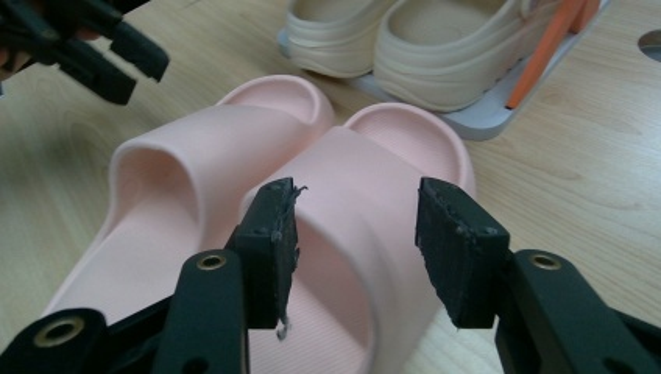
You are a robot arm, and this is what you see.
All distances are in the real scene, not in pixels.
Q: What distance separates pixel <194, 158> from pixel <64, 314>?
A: Approx. 5.1 inches
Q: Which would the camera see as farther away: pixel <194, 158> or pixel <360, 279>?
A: Pixel <194, 158>
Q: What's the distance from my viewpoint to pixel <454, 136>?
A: Approx. 8.1 inches
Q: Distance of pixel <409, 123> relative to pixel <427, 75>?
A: Approx. 1.4 inches
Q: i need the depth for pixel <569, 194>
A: Approx. 8.4 inches
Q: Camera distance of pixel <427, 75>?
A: Approx. 8.9 inches
